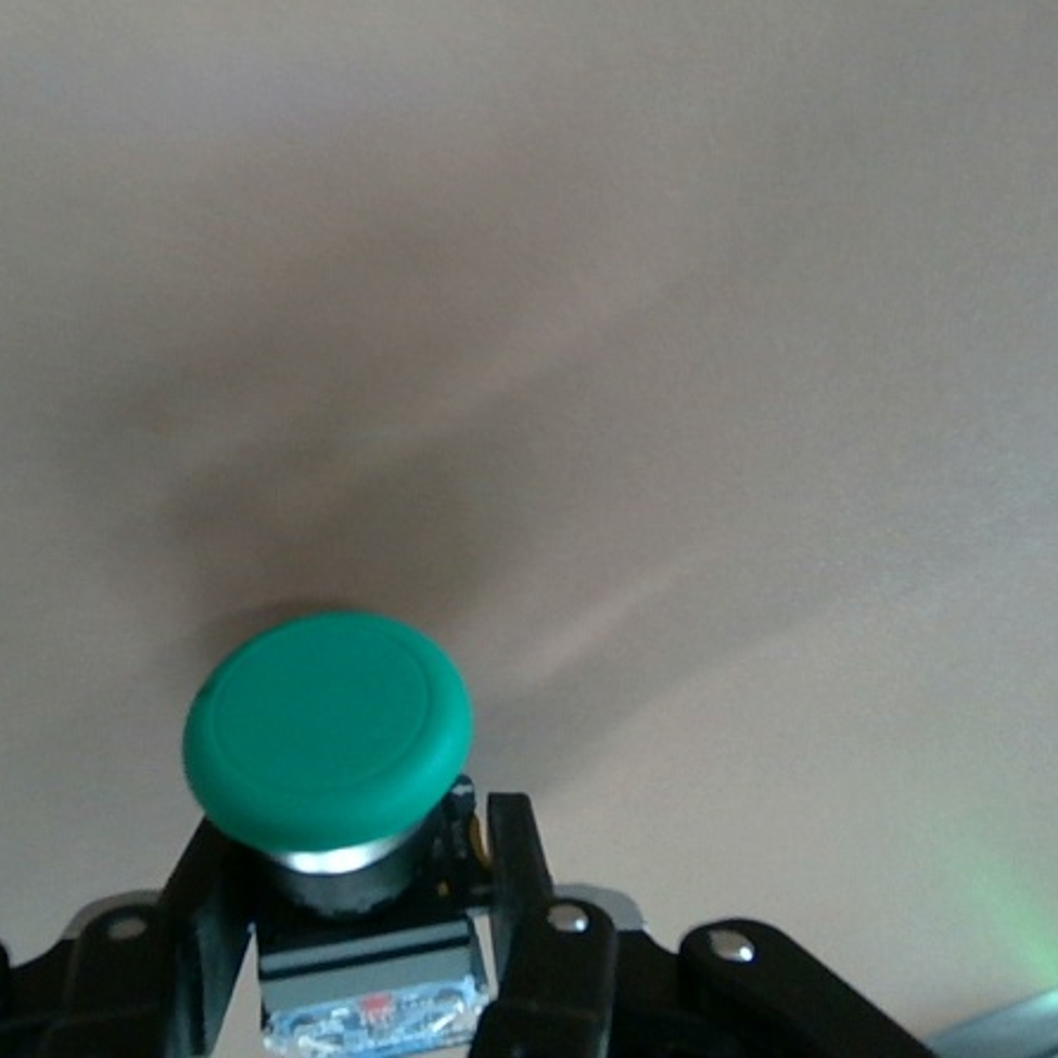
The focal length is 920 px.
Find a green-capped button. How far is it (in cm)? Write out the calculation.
Position in the image: (328, 727)
Opposite edges: (246, 842), (407, 628)
Size in the image = √((407 − 246)² + (842 − 628)²) = 268 px
Physical size ≈ 3.8 cm
Depth = focal length × physical size ÷ size in the image = 920 × 3.8 ÷ 268 = 13.0 cm
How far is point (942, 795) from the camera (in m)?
0.215
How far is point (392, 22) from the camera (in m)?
0.107
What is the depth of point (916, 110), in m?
0.123
